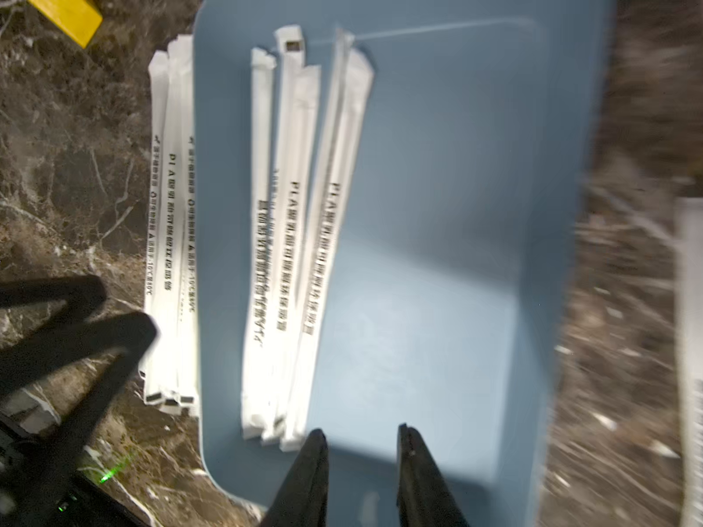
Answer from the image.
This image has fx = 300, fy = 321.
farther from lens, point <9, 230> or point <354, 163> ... point <9, 230>
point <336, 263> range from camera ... 7.2 inches
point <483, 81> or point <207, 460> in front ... point <483, 81>
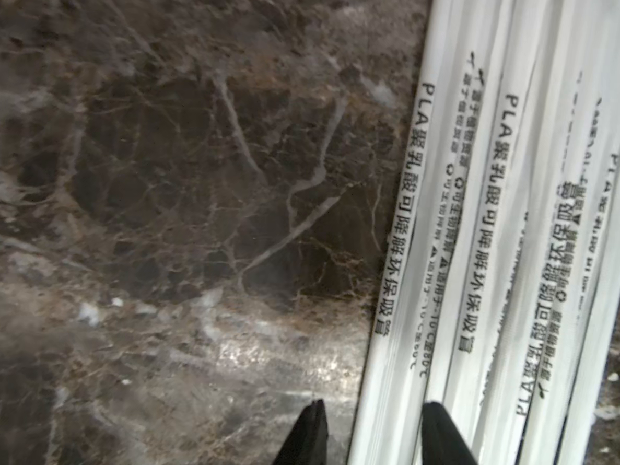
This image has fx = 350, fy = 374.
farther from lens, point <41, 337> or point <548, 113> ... point <41, 337>
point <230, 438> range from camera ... 5.9 inches
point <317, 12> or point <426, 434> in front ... point <426, 434>
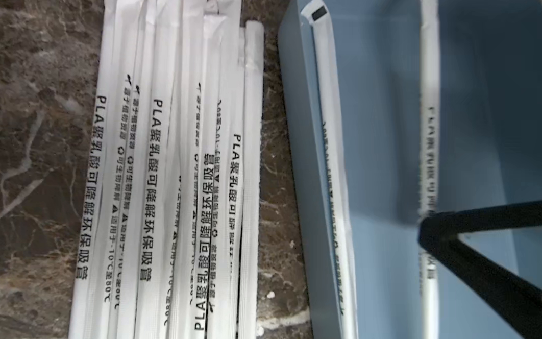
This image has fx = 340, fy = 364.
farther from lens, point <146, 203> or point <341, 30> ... point <341, 30>
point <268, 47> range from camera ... 8.9 inches
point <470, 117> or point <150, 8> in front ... point <150, 8>
